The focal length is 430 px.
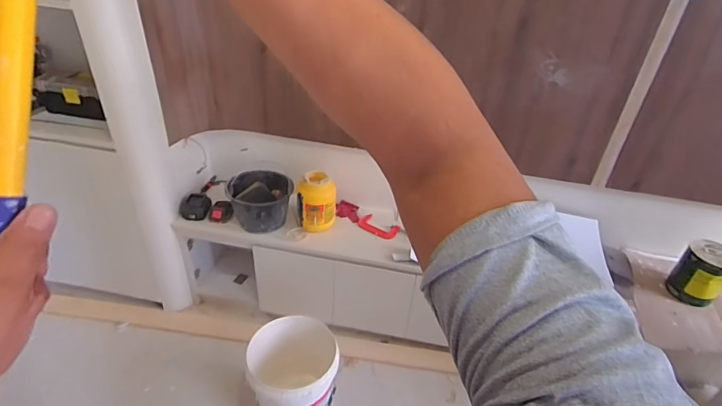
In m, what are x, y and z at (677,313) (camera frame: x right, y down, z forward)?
(1.054, 0.370, 1.362)

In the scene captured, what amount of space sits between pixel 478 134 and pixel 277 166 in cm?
151.7

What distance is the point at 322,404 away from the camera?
4.832 feet

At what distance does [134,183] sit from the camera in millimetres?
1576

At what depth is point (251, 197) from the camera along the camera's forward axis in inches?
65.17

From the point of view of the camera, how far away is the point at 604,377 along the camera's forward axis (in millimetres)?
207

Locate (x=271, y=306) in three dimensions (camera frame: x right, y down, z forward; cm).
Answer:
(-37.4, 44.0, 180.4)

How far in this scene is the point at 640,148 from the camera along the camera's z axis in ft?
5.174

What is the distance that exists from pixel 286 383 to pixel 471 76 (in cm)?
125.3

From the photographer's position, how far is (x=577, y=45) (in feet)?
4.553

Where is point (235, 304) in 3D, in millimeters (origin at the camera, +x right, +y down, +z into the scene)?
(-594, 486, 2044)

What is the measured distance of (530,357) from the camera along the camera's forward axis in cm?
22.6

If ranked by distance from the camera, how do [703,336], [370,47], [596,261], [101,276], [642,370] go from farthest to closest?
[101,276] > [596,261] > [703,336] > [370,47] > [642,370]

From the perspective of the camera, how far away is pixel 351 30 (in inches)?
11.05

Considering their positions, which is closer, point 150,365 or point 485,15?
point 485,15

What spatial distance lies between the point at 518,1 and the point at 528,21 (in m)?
0.067

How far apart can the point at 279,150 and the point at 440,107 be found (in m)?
1.505

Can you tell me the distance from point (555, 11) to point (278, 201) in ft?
3.834

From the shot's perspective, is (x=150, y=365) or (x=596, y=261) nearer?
(x=596, y=261)

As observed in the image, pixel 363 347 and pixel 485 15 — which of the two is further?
pixel 363 347

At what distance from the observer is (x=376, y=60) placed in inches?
11.04

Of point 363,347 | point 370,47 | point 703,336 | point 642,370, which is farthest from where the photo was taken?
point 363,347

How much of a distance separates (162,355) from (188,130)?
3.136 feet
